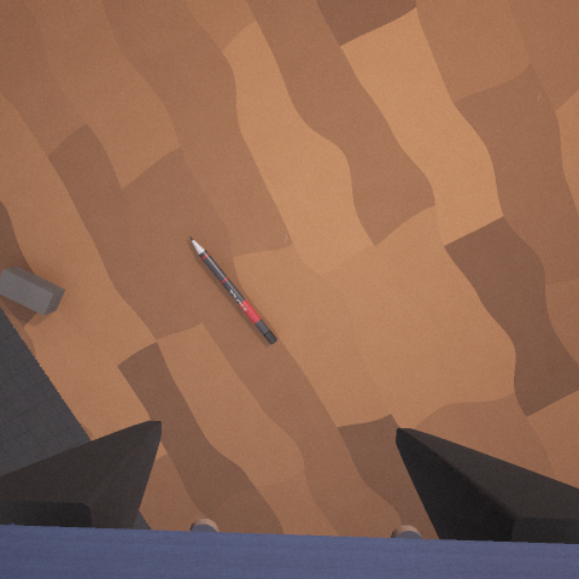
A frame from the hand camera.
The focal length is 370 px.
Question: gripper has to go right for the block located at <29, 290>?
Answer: No.

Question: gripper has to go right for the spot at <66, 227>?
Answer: No.

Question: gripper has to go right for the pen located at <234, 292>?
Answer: No.

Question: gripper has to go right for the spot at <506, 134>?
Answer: Yes.

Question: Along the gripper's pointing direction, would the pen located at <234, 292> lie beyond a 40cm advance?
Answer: No.

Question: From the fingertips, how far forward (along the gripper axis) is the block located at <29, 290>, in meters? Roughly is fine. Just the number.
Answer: 0.22

